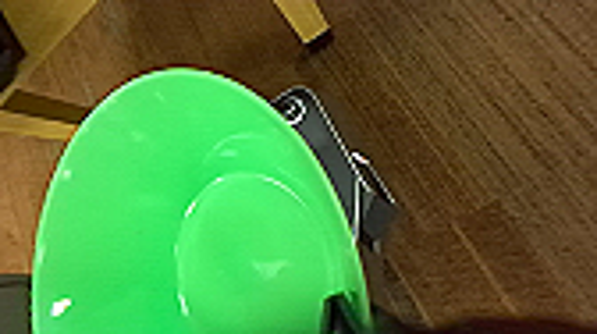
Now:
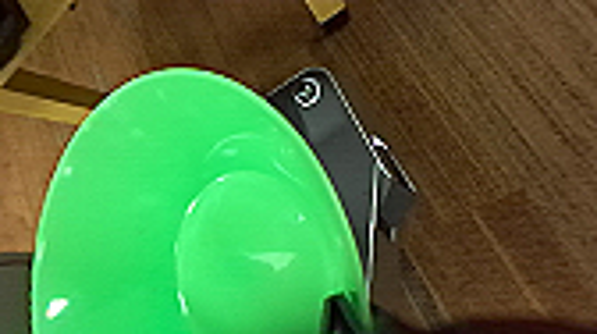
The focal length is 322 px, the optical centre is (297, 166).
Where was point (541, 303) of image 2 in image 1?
[519, 311]
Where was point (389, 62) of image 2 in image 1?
[371, 79]
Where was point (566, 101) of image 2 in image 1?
[536, 118]
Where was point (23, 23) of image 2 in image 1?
[19, 54]
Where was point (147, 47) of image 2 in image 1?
[136, 62]
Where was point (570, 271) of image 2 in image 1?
[544, 279]
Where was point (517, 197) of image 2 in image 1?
[493, 208]
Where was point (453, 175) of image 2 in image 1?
[433, 188]
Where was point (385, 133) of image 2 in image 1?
[368, 147]
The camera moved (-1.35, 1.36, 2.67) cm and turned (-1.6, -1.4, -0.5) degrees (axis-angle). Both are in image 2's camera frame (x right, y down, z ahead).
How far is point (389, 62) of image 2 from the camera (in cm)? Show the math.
Same point in image 1: (371, 79)
Lens distortion: small
Without the rotation = (371, 79) rotated by (1.6, 1.4, 0.5) degrees = (381, 69)
Shift in x = 381 - 389 = -8 px, too small to triangulate
Depth by eye ≈ 83.7 cm
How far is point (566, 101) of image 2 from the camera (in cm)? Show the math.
Same point in image 1: (536, 118)
Lens distortion: small
Without the rotation = (536, 118) rotated by (1.6, 1.4, 0.5) degrees = (550, 110)
Shift in x = 550 - 566 = -16 px
Pixels from centre = 550 - 297 = 253 px
Depth = (focal length · move right - pixels from centre · move ahead) / shift = (322 · (-1.35) - 253 · 2.67) / (-16) = (-434.7 - 675.51) / (-16) = -1110.21 / (-16) = 69.4 cm
